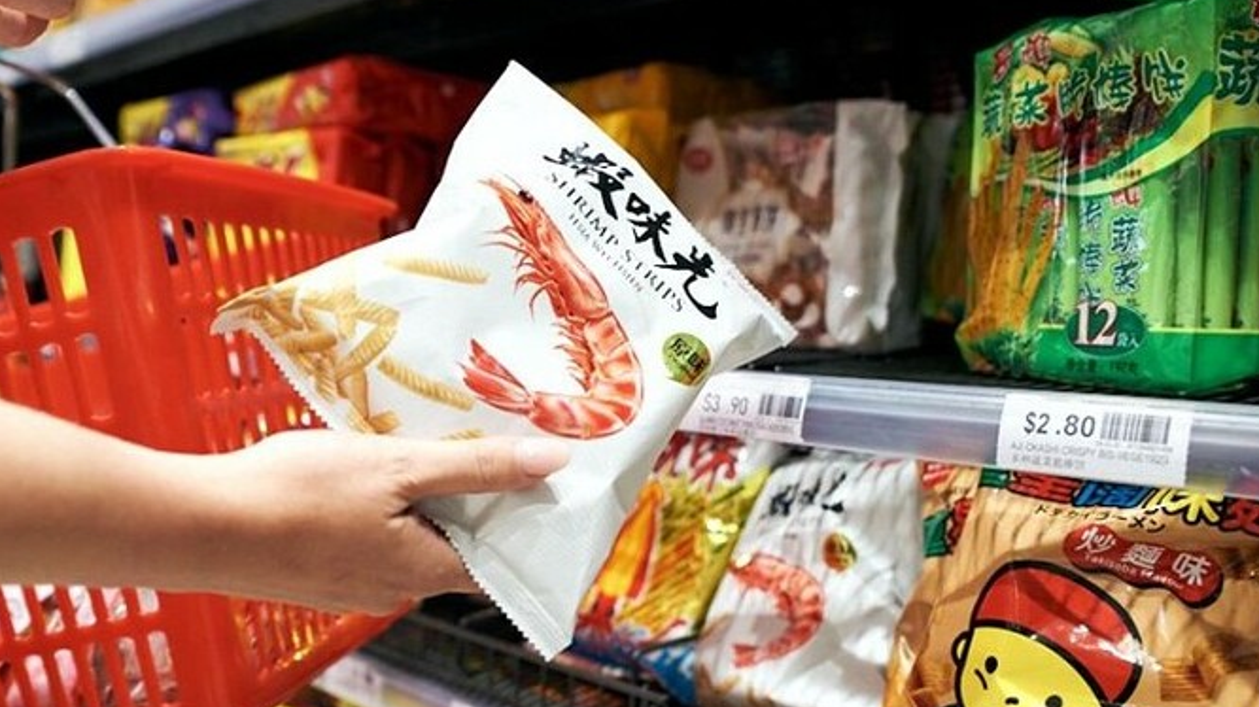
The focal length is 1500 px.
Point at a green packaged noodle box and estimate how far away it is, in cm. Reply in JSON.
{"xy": [1165, 189], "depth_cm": 57.8}
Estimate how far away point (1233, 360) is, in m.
0.570
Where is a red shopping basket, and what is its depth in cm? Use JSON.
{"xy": [127, 369], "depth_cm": 56.0}
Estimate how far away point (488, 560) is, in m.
0.500
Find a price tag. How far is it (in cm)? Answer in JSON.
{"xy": [1095, 439], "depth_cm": 55.6}
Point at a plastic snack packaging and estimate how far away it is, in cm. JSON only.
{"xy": [526, 337], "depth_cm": 52.3}
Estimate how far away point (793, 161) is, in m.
0.744
